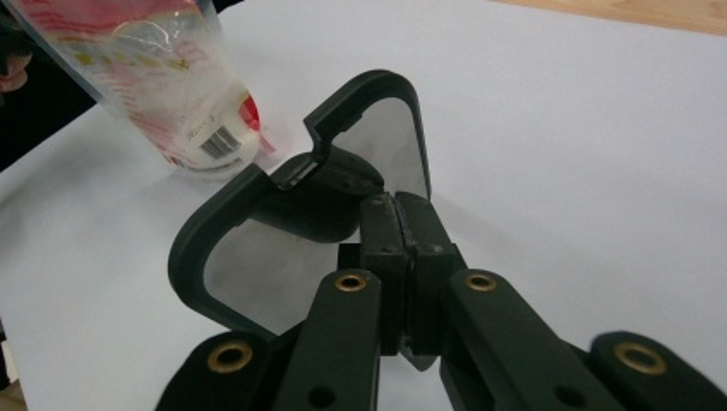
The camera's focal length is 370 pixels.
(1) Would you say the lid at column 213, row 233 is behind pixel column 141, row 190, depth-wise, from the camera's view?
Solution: no
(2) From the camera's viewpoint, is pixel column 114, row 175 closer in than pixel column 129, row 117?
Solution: no
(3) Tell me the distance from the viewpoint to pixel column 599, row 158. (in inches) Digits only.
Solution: 9.2
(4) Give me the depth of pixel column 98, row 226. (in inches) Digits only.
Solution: 13.3
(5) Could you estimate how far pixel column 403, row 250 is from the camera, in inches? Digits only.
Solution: 3.3
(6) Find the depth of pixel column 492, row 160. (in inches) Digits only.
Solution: 10.1
